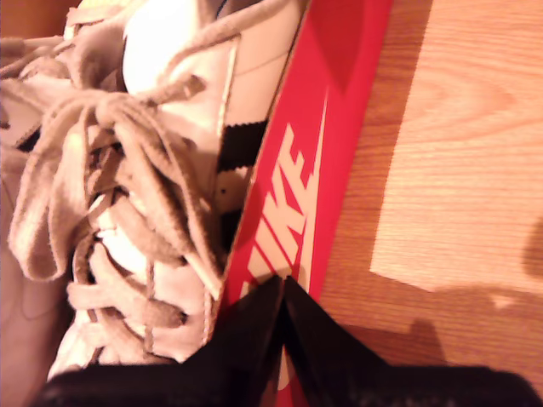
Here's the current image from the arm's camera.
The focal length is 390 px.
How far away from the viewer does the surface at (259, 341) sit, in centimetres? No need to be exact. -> 9 centimetres
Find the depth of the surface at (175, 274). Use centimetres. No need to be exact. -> 12 centimetres
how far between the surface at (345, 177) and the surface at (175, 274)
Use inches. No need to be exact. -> 4 inches
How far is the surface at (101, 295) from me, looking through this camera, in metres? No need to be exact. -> 0.13 metres
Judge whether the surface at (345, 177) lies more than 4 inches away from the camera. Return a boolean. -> true
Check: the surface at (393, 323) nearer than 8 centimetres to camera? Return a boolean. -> false
